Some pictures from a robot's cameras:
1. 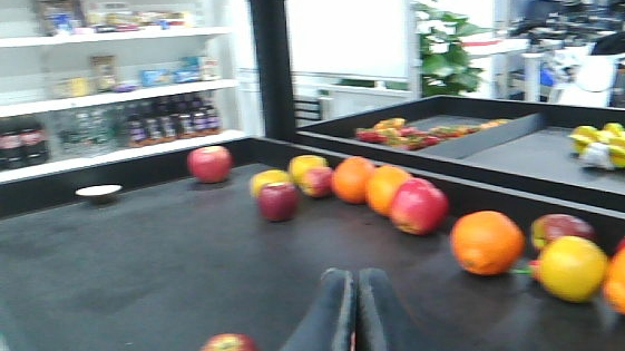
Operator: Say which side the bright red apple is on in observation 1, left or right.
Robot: left
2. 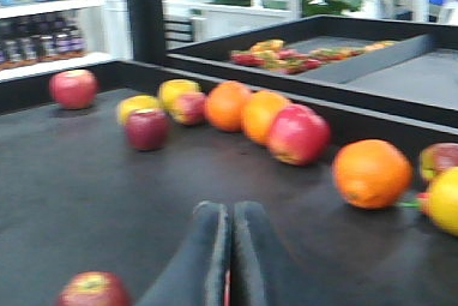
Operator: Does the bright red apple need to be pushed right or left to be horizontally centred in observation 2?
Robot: right
